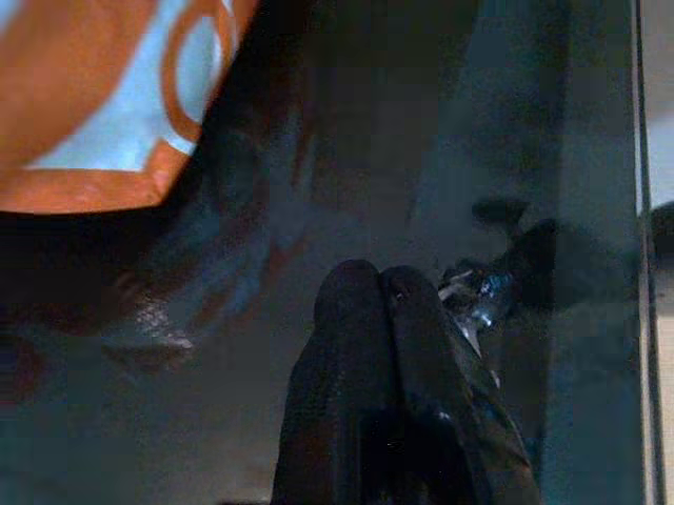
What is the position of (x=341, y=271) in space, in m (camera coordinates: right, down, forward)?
(0.000, 0.004, 0.086)

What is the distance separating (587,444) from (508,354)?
44 millimetres

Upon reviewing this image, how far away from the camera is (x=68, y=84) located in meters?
0.126

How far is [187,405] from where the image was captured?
17.4 centimetres

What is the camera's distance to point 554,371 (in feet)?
0.579

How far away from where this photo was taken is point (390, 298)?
0.256 feet

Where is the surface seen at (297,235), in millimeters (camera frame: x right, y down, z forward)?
(-20, -7, 200)

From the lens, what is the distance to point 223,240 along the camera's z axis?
0.652 feet

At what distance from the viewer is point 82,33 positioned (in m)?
0.122

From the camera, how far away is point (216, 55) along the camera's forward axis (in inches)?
7.17

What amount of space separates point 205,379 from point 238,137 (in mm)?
118

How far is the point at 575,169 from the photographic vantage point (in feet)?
0.691

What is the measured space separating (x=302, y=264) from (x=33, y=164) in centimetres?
10.6

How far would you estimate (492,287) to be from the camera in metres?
0.188

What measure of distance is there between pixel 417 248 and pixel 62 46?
14.8 centimetres

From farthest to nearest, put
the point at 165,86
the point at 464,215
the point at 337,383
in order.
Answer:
the point at 464,215 > the point at 165,86 > the point at 337,383

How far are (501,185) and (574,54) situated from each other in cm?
9.8

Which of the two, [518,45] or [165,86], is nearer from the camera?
[165,86]

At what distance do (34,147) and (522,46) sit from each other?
239 millimetres

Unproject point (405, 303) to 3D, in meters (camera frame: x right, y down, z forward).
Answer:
(0.012, 0.009, 0.075)

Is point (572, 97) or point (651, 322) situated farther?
point (572, 97)

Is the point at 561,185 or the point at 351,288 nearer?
the point at 351,288

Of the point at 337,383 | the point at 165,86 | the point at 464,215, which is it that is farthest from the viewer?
the point at 464,215
